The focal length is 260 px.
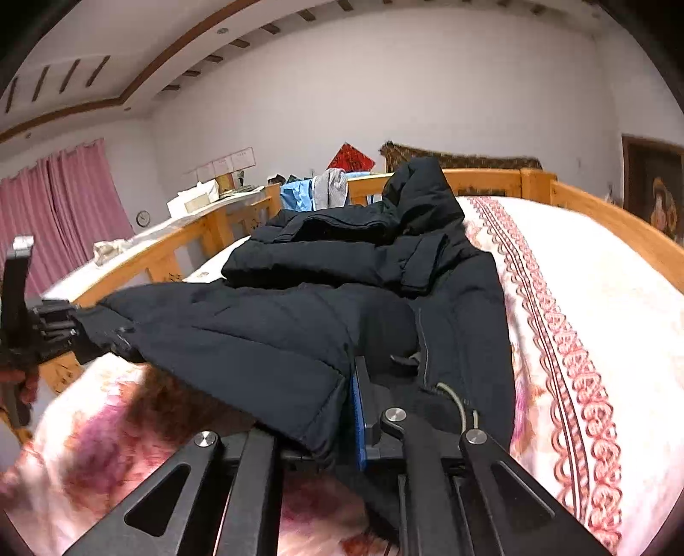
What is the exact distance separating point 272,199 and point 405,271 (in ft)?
3.26

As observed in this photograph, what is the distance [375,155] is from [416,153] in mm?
343

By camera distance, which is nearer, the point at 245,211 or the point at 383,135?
the point at 245,211

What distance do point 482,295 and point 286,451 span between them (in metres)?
0.29

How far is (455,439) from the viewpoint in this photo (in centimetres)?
7.1

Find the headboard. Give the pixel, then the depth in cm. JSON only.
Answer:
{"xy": [483, 177], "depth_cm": 56.5}

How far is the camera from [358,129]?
1844 mm

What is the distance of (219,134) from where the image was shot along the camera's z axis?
2.12 meters

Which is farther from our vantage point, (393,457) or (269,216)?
(269,216)

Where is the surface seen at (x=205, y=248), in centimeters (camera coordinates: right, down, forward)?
(-46.2, -15.3, 80.4)

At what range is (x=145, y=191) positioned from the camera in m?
2.44

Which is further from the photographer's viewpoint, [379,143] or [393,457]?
[379,143]

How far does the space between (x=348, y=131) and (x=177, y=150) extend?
206.3 cm

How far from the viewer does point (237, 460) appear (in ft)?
0.22

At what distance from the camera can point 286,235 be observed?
508 millimetres

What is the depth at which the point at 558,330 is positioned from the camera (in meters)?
0.20

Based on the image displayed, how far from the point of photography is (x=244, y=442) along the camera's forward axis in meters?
0.07

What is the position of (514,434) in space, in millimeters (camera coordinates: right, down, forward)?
(146, 118, 159)
